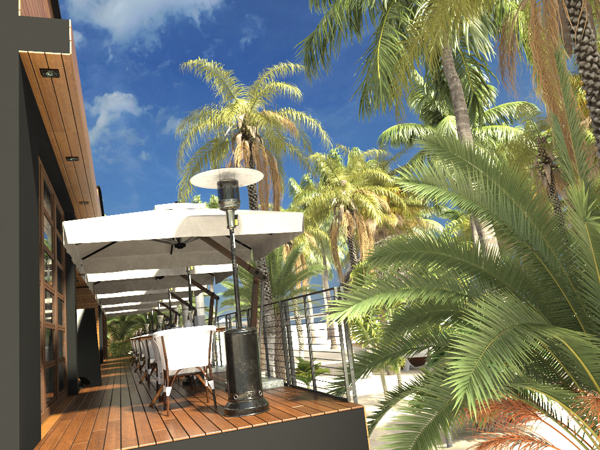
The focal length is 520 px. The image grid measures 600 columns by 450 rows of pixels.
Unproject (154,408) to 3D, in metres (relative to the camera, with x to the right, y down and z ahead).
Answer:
(-1.52, 2.03, 5.44)

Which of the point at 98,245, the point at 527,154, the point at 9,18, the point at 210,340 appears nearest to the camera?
the point at 9,18

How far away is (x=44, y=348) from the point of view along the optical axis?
5.67 metres

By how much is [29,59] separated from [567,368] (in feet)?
17.3

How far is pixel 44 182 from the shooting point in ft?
20.8

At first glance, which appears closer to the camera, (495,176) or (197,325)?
(495,176)

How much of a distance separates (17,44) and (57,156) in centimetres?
244

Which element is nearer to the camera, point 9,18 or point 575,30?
point 9,18

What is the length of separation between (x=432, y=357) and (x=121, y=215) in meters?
7.61

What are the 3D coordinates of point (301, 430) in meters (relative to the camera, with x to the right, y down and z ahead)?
(0.01, 1.67, 4.04)

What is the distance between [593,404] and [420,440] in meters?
1.53

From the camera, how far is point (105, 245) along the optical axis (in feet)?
22.4

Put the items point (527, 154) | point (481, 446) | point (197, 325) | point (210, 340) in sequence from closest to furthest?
point (481, 446) → point (210, 340) → point (197, 325) → point (527, 154)

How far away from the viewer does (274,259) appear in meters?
21.3

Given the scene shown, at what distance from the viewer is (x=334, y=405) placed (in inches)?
173

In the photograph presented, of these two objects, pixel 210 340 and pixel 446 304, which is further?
pixel 446 304

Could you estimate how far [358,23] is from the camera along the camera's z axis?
49.5ft

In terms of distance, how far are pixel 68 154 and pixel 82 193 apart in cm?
181

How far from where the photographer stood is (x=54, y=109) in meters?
5.01

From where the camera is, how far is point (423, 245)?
19.0 ft

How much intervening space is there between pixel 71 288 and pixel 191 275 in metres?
2.87

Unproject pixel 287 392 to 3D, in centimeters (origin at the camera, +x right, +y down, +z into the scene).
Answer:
(-13, 190, 556)

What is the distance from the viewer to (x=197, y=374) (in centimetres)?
588
